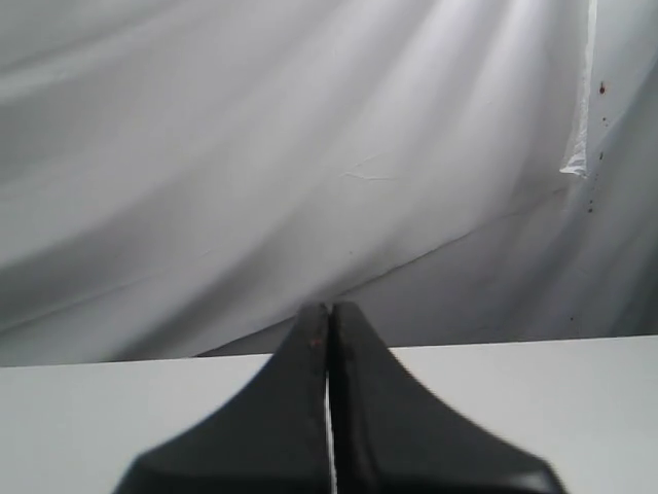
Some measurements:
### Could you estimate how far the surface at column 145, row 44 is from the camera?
Around 837 mm

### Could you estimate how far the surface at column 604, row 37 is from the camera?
Around 980 mm

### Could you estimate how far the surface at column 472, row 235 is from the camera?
Around 1041 mm

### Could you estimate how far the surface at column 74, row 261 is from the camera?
Around 898 mm

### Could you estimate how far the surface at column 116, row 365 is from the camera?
Around 718 mm

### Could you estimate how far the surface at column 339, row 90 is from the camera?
Around 913 mm

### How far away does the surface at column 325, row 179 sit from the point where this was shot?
Around 950 mm

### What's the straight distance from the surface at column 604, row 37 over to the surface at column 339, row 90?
Around 525 mm

